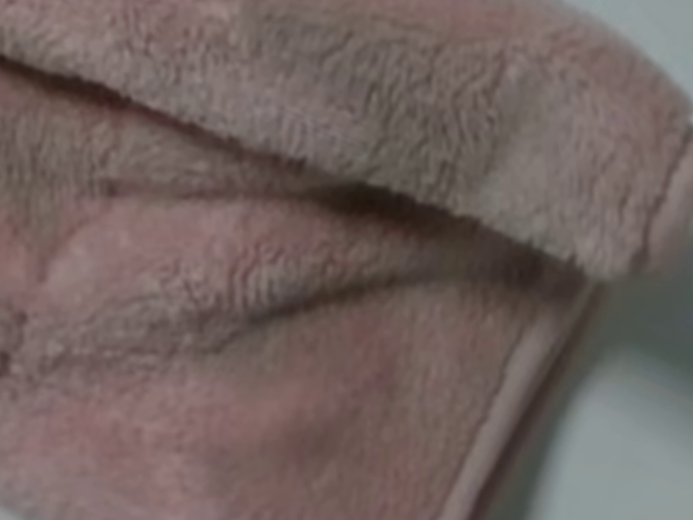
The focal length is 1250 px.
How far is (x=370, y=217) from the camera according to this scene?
0.777ft

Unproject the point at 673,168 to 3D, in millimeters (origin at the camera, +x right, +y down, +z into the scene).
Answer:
(46, -13, 174)

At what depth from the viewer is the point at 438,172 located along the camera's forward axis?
0.19 m

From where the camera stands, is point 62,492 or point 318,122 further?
point 62,492

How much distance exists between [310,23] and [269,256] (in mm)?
58

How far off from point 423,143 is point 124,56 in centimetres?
5.5

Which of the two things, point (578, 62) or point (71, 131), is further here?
point (71, 131)

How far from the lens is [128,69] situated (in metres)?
0.21

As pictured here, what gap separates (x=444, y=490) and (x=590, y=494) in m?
0.04

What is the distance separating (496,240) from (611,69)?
0.227 feet

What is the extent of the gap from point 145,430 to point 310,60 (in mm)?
95

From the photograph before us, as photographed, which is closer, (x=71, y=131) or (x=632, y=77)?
(x=632, y=77)

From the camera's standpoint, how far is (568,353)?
269mm

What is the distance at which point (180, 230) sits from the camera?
0.792 ft

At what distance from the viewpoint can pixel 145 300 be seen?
245mm

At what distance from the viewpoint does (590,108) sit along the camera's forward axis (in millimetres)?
177

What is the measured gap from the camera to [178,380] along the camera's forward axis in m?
0.25

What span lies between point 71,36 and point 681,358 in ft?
0.47

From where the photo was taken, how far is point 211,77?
20.6 cm

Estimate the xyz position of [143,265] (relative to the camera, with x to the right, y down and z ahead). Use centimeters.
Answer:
(-3.9, 0.1, 24.2)

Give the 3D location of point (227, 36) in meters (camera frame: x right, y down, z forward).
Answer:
(-0.019, -0.036, 0.201)
